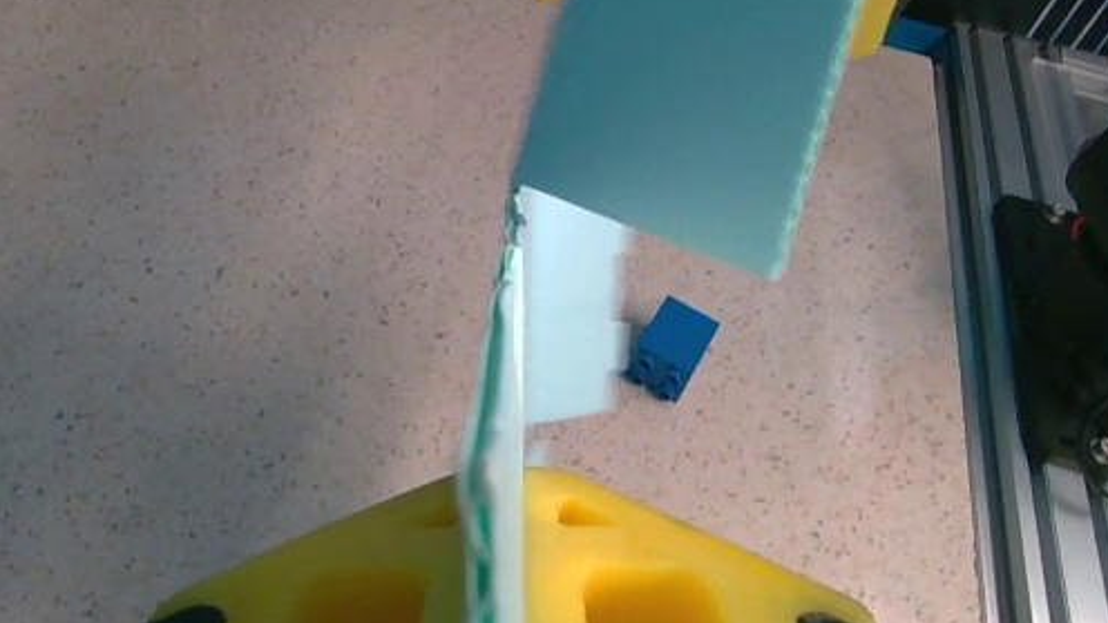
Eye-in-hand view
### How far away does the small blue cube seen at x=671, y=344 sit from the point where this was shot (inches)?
17.7in

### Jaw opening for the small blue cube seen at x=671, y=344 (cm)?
3.1cm

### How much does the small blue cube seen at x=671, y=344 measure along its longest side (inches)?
1.9in

